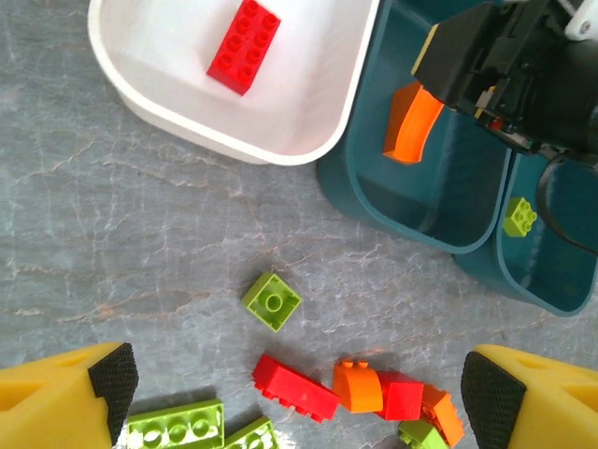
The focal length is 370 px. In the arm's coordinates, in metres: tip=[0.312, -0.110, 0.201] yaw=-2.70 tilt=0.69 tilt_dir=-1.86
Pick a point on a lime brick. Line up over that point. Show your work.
Lime brick: at (519, 217)
Where the gripper would land: (173, 286)
Gap right in the image: about 0.356 m
Gap up in the image: about 0.053 m
Image right, in the arm's axes = (cos(yaw), sin(yaw)) = (cos(-2.70), sin(-2.70)) = (-0.904, -0.427)
Image up, in the arm's axes = (-sin(yaw), cos(yaw)) = (0.427, -0.904)
Move = gap right * image right + gap up * image up = 0.356 * (-0.904, -0.427) + 0.053 * (0.427, -0.904) = (-0.299, -0.200) m
New position = tip + move = (0.312, -0.110) + (-0.299, -0.200) = (0.013, -0.310) m
Length of the move = sqrt((-0.299)^2 + (-0.200)^2) = 0.360 m
Lined up already (within 0.02 m)? 0.360 >= 0.02, so no
